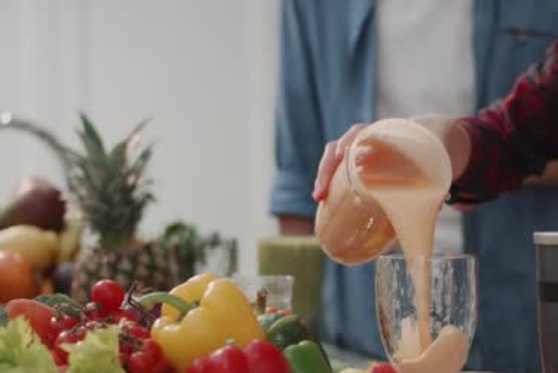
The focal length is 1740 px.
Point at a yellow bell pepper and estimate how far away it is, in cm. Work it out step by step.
Location: (202, 320)
Endpoints: (150, 330), (253, 309)
Size in pixels = √((253 − 150)² + (330 − 309)²) = 105 px
True size ≈ 8.2 cm
Distance from the camera = focal length × true size / size in pixels = 1740 × 8.2 / 105 = 135.9 cm
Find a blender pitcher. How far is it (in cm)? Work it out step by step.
Location: (383, 167)
Endpoints: (327, 253), (422, 127)
Size in pixels = √((422 − 327)² + (253 − 127)²) = 158 px
True size ≈ 14.1 cm
Distance from the camera = focal length × true size / size in pixels = 1740 × 14.1 / 158 = 155.3 cm
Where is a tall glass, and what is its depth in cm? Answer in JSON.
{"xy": [441, 335], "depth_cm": 145.0}
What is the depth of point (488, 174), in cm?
199.6
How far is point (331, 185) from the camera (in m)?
1.613
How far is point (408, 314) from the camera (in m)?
1.463
